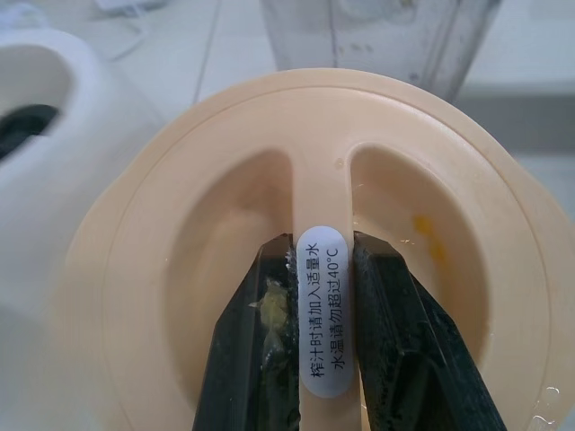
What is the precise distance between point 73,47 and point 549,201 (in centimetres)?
20.0

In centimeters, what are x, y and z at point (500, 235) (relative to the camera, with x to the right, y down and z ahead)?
(5.9, 0.5, 9.6)

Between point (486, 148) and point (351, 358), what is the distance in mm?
74

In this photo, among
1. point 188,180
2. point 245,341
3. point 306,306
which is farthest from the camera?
point 188,180

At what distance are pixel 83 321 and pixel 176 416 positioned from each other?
0.117 ft

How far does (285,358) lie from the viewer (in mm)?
63

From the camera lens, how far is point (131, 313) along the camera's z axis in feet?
0.309

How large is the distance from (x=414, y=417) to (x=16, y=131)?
19.9cm

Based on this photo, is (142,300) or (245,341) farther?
(142,300)

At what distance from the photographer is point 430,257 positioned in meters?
0.110

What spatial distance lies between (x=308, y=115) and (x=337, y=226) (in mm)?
39

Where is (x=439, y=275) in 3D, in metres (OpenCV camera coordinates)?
(0.047, 0.018, 0.107)

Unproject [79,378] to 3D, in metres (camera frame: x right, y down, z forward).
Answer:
(-0.054, 0.042, 0.091)

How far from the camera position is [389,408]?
0.212 feet

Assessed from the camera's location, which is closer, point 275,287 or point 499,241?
point 275,287

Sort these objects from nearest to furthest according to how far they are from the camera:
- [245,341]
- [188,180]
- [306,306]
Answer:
[245,341] < [306,306] < [188,180]

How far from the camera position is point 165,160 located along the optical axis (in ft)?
0.351

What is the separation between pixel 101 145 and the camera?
0.140 meters

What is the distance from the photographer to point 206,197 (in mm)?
105

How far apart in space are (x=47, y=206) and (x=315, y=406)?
4.77 inches

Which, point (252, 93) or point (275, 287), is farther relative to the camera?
point (252, 93)

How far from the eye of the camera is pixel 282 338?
63 mm

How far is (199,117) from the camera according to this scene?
0.362ft
